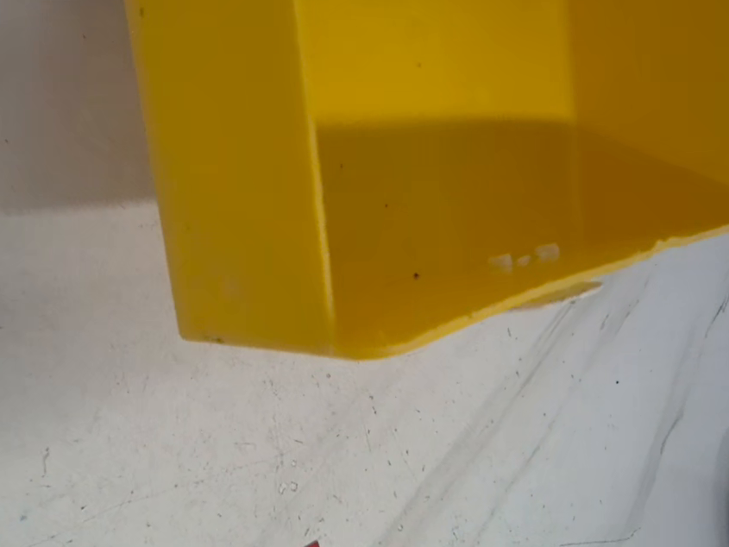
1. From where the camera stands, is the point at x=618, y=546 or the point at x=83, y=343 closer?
point at x=83, y=343
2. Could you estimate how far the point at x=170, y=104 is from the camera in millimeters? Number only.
111
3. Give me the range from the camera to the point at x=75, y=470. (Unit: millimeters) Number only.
157
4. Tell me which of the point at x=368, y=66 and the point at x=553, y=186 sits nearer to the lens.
point at x=368, y=66
